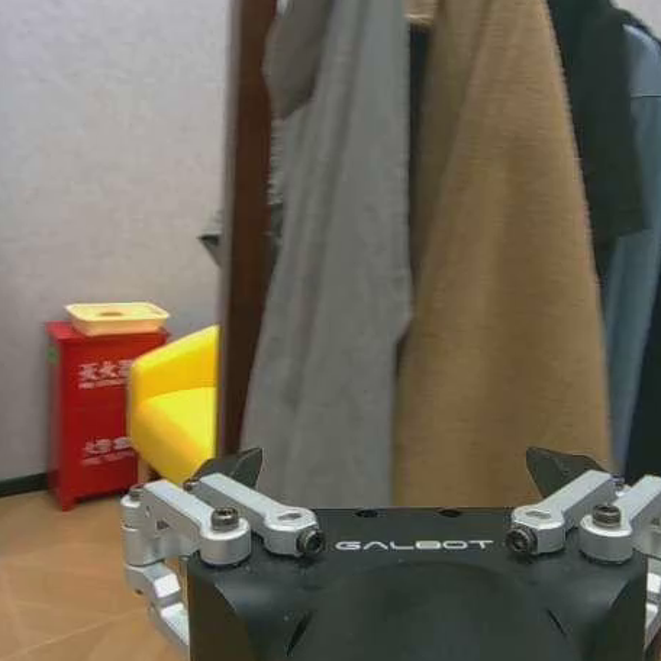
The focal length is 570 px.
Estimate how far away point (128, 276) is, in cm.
201.2
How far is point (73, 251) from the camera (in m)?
1.885
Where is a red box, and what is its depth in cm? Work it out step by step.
Position in the image: (109, 393)
Opposite edges: (107, 337), (107, 493)
Size in the image = 493 - 337 = 156 px
Actual size ≈ 52.8 cm
Depth = focal length × actual size / size in the image = 570 × 52.8 / 156 = 192.9 cm
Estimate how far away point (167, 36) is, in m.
1.922
